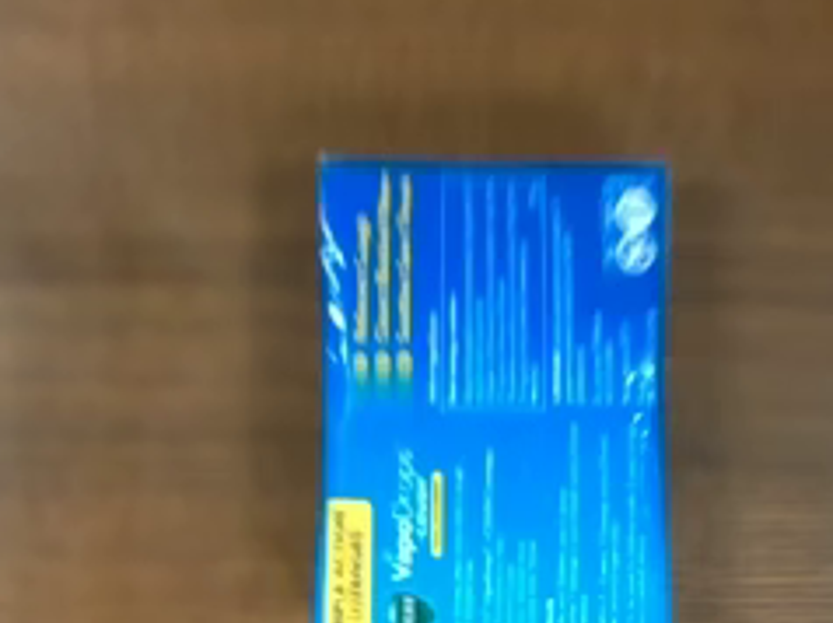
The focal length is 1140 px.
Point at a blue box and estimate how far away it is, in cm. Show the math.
Location: (491, 264)
Endpoints: (327, 406), (659, 406)
Apparent size = 659 - 327 = 332 px
True size: about 7.6 cm
Distance = focal length * true size / apparent size = 1140 * 7.6 / 332 = 26.1 cm
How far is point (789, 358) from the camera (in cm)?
29.2
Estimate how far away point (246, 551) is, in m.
0.28
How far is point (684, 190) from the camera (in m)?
0.30
